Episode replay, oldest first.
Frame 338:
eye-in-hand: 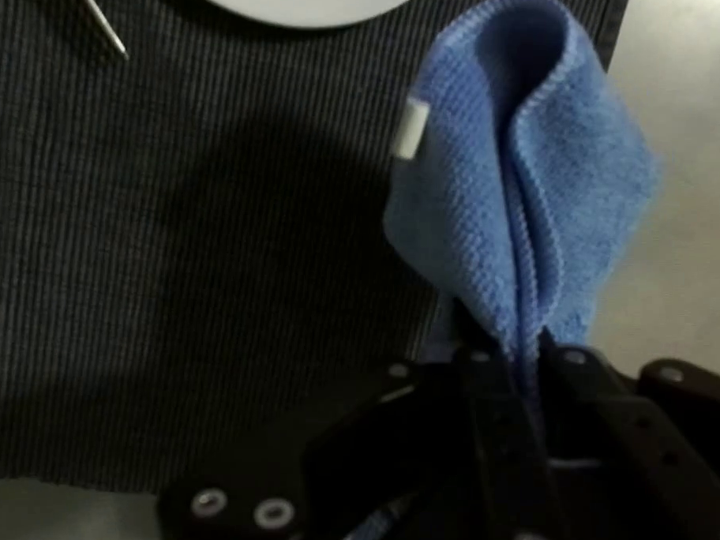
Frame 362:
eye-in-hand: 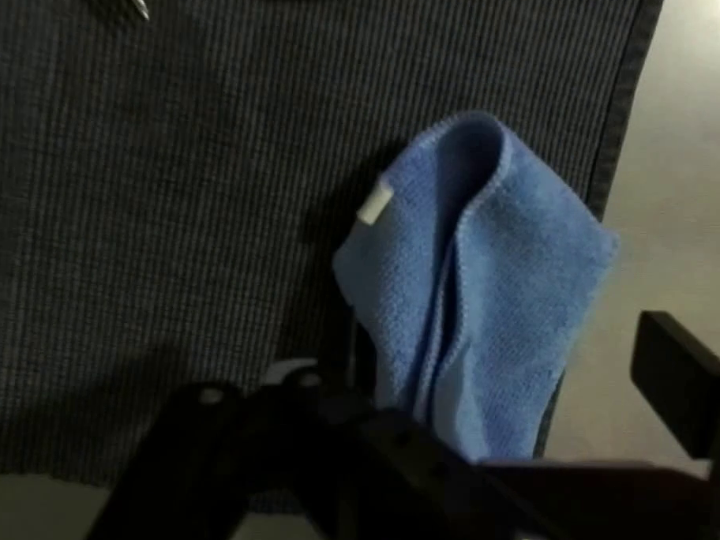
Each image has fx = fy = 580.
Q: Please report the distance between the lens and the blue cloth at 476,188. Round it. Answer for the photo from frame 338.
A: Roughly 0.14 m from the viewpoint.
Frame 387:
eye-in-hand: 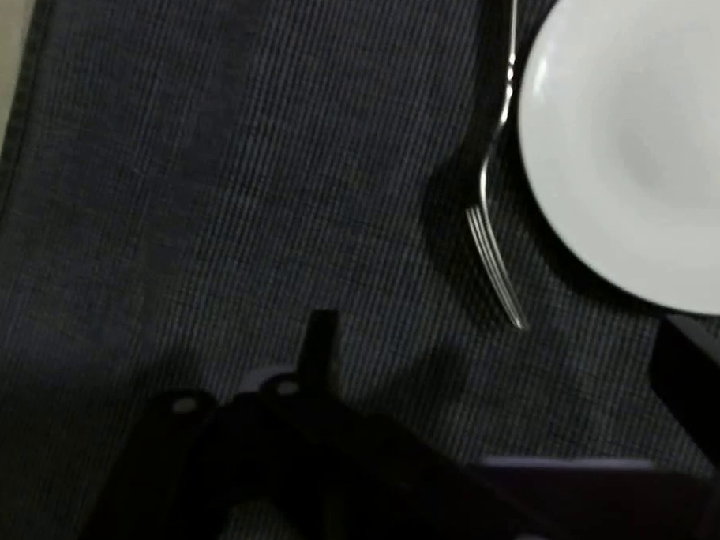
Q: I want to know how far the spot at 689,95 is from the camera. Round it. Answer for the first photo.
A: It's about 0.24 m away.
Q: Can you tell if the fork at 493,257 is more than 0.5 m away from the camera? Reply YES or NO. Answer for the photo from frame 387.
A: NO.
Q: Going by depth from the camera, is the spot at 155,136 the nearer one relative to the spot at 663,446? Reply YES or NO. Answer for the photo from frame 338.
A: NO.
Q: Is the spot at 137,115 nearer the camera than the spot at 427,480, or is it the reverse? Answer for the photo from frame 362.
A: the spot at 427,480
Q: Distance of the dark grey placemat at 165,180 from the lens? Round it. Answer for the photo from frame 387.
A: It's 0.25 m away.
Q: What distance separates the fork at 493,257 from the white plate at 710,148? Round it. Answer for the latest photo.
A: I'd say 0.09 m.
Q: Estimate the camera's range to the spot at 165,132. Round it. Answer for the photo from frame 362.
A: It's about 0.21 m away.
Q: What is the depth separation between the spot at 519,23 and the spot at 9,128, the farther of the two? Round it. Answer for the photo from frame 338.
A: The spot at 9,128 is farther by 0.07 m.
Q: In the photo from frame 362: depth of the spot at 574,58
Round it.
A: It's roughly 0.21 m from the lens.
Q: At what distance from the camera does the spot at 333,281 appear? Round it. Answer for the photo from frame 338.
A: It's 0.24 m away.
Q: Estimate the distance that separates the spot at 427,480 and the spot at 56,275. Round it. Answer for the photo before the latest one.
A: Estimated: 0.18 m.
